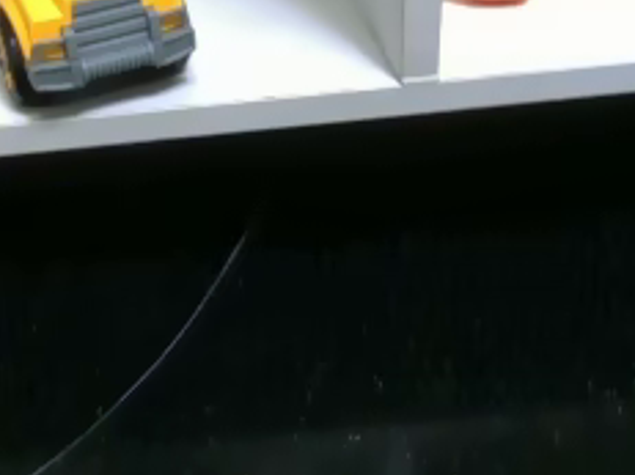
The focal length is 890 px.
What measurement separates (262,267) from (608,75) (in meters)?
0.149

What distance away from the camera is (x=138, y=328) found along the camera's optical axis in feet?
1.116

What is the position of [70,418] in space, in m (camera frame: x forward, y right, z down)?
(0.302, -0.086, 0.063)

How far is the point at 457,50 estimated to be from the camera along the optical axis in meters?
0.317

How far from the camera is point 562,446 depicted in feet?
0.973

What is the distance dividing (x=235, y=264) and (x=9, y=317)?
94 millimetres

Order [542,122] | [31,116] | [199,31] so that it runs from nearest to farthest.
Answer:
1. [31,116]
2. [199,31]
3. [542,122]

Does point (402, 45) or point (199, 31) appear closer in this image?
point (402, 45)

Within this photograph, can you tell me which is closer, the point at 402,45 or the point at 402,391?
the point at 402,45

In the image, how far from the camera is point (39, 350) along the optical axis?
0.330m

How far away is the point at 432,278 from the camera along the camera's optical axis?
1.192 feet

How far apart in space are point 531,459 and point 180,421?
11.3 cm

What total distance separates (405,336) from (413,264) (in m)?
0.042

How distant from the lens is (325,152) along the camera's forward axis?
17.29 inches

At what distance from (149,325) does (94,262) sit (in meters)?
0.049

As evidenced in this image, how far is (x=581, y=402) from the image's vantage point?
0.312 metres

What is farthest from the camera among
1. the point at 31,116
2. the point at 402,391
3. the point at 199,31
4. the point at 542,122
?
the point at 542,122

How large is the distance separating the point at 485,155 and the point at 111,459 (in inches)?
9.30

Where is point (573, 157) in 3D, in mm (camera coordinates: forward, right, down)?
(433, 116, -38)

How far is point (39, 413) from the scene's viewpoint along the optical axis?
305mm

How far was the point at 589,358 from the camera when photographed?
32.8cm

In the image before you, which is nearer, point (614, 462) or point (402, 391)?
point (614, 462)

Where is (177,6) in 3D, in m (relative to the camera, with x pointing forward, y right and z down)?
(0.282, -0.046, -0.075)
